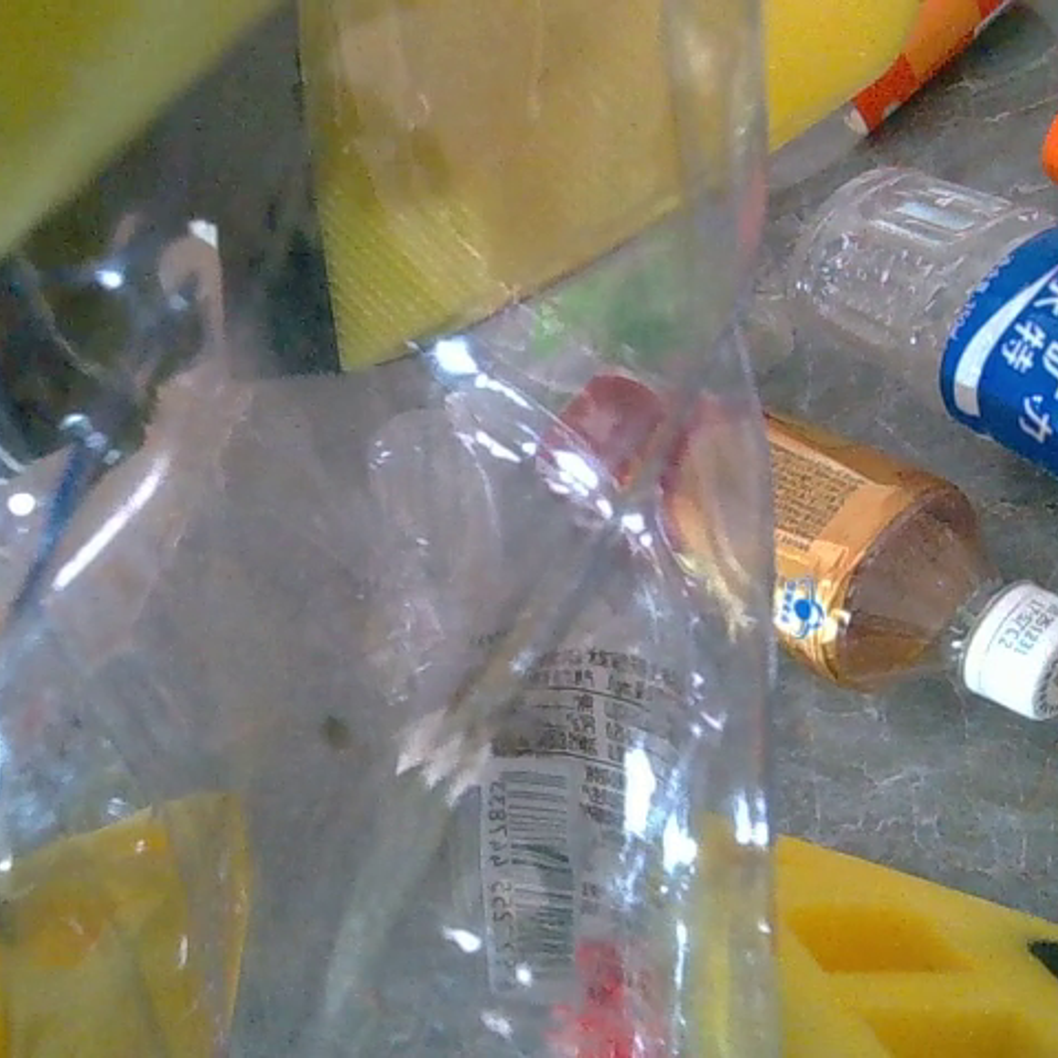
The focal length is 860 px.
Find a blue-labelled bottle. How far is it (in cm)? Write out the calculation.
Position in the image: (1017, 314)
Endpoints: (960, 420), (1020, 208)
Apparent span = √((1020 - 960)² + (420 - 208)²) = 220 px
Physical span ≈ 6.1 cm
Depth = focal length · physical span / apparent span = 860 · 6.1 / 220 = 23.8 cm
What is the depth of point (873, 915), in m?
0.067
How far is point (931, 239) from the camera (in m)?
0.254
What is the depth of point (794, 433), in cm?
26.3
